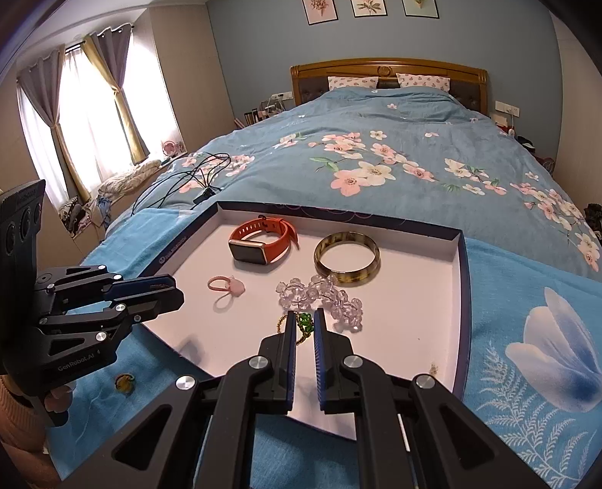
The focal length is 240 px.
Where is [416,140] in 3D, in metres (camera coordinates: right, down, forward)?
(0.422, -0.393, 0.734)

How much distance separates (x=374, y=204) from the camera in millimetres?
400

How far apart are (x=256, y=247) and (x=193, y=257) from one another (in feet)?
0.332

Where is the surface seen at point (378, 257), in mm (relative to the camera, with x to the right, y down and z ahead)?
(69, 11, 202)

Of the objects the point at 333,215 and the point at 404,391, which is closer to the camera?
the point at 404,391

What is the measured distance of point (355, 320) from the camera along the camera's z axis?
164mm

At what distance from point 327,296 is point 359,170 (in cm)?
37.3

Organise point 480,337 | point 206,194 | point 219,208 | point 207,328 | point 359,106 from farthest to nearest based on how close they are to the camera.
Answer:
point 359,106, point 206,194, point 219,208, point 207,328, point 480,337

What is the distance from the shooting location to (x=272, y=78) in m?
2.018

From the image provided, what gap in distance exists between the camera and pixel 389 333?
0.154 metres

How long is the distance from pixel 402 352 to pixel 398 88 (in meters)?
1.879

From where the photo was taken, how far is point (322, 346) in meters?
0.087

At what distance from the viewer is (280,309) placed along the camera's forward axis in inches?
7.40

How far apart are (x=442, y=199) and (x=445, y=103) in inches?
54.06

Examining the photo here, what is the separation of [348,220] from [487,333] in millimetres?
168

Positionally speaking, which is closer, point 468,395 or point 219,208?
point 468,395

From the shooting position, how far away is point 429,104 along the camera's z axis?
3.902 feet

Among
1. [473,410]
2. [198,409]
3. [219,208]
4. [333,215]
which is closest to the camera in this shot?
[198,409]

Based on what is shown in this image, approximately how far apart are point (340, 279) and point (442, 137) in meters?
0.917

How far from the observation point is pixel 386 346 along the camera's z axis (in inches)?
5.76

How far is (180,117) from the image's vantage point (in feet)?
6.303

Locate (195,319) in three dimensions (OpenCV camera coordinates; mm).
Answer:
(-98, 68, 193)

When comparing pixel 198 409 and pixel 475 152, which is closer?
pixel 198 409
